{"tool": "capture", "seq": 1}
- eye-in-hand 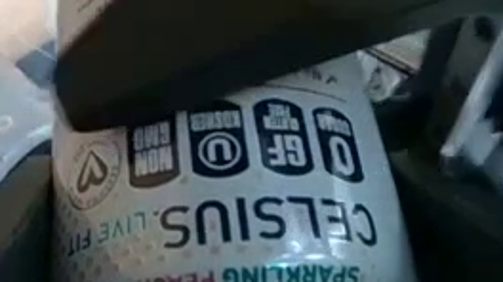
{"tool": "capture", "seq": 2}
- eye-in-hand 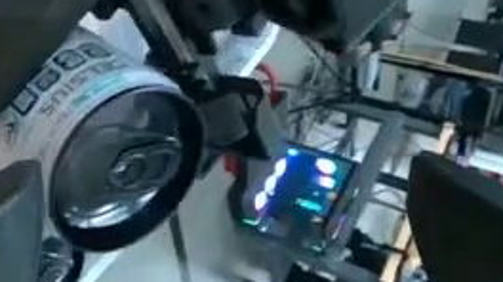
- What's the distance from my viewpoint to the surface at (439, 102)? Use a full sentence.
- The image puts the surface at (439, 102) at a depth of 390.4 centimeters.
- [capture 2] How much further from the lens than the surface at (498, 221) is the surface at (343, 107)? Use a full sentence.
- Relative to the camera, the surface at (343, 107) is deeper than the surface at (498, 221) by 373.9 centimeters.
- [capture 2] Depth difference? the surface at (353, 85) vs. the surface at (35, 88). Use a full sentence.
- Behind the surface at (35, 88), at a greater camera distance, sits the surface at (353, 85), by 380.2 centimeters.
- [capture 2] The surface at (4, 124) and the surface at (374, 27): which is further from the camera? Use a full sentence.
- Between the surface at (4, 124) and the surface at (374, 27), the one lying at greater depth is the surface at (374, 27).
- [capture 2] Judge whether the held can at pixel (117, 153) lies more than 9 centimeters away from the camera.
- Yes
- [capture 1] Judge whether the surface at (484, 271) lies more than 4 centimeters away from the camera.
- Yes
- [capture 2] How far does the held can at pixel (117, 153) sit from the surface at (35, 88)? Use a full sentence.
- Taking depth into account, the surface at (35, 88) and the held can at pixel (117, 153) are 3.1 centimeters apart.
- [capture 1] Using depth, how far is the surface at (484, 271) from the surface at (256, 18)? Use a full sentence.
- Taking depth into account, the surface at (484, 271) and the surface at (256, 18) are 4.1 centimeters apart.
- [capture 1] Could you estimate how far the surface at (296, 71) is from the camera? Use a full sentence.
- The range from the camera to the surface at (296, 71) is 8.4 centimeters.
